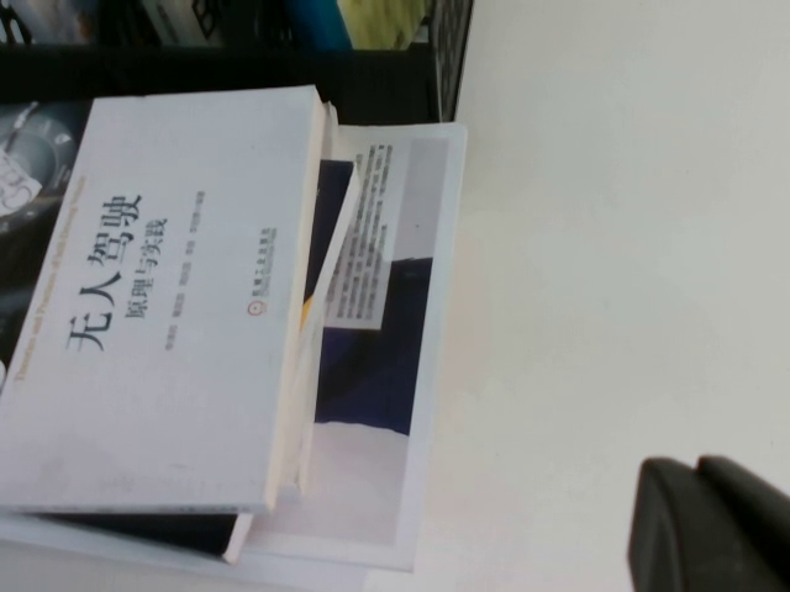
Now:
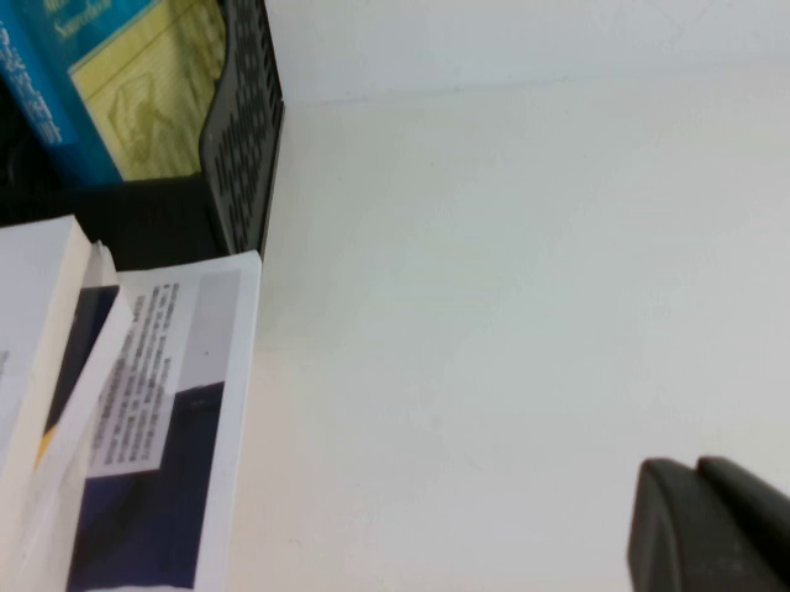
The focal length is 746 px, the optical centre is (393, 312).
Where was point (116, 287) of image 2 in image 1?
[351, 164]
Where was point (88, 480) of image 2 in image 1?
[325, 329]
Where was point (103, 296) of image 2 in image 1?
[341, 174]
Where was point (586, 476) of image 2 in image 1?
[734, 381]
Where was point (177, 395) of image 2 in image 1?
[393, 263]
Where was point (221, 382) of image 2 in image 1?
[430, 258]
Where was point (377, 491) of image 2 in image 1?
[545, 361]
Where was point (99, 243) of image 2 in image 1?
[329, 104]
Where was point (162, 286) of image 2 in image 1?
[377, 147]
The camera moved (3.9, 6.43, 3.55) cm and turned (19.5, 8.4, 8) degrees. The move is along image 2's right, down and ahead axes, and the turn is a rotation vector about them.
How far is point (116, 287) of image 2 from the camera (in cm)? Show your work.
Match in image 1: (351, 164)
Lens distortion: small
Without the rotation = (351, 164) rotated by (-19.5, -8.4, -8) degrees = (237, 435)
Shift in y = 435 - 287 = 148 px
Pixels from centre = 435 - 312 = 123 px
Depth = (focal length * move down - pixels from centre * move ahead) / shift = (746 * 6.43 - 123 * 3.55) / 148 = (4796.78 - 436.65) / 148 = 4360.13 / 148 = 29.5 cm
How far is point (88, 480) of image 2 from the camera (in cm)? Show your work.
Match in image 1: (325, 329)
Lens distortion: small
Without the rotation = (325, 329) rotated by (-19.5, -8.4, -8) degrees = (225, 618)
Shift in y = 618 - 480 = 138 px
Pixels from centre = 618 - 312 = 306 px
Depth = (focal length * move down - pixels from centre * move ahead) / shift = (746 * 6.43 - 306 * 3.55) / 138 = (4796.78 - 1086.3) / 138 = 3710.48 / 138 = 26.9 cm
